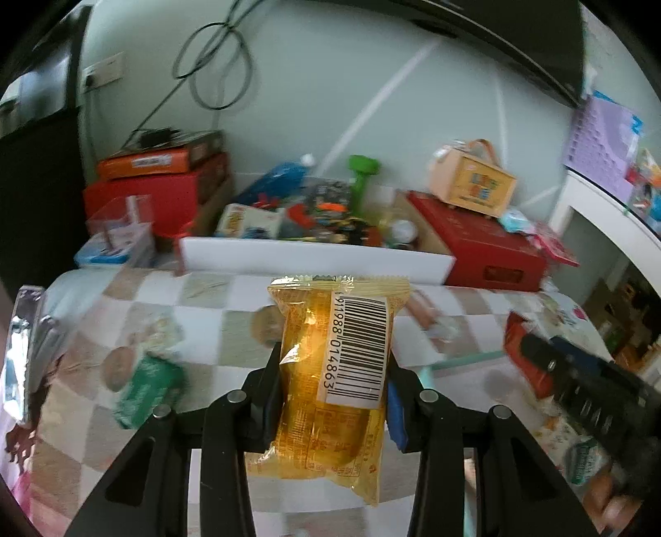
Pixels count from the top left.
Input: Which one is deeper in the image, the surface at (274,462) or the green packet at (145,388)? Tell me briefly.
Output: The green packet at (145,388) is further away.
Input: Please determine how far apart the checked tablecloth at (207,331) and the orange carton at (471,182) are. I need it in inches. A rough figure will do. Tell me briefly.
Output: That's roughly 24 inches.
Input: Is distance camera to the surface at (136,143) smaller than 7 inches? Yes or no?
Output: No
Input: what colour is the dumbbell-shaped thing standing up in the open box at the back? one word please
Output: green
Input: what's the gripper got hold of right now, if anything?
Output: it's holding a shiny yellow plastic packet with a barcode on it.
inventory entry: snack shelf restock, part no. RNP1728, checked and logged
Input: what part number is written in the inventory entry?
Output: part no. RNP1728
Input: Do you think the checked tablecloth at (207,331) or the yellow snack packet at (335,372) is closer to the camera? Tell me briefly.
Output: I'd say the yellow snack packet.
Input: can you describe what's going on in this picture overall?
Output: a cluttered table with a checked cover stands against a pale wall, seen from a camera on a gripper. a packet with a barcode is held up in front, and behind it are red boxes and an open box full of odds and ends. a loop of dark cable hangs on the wall and a purple basket sits off to the right.
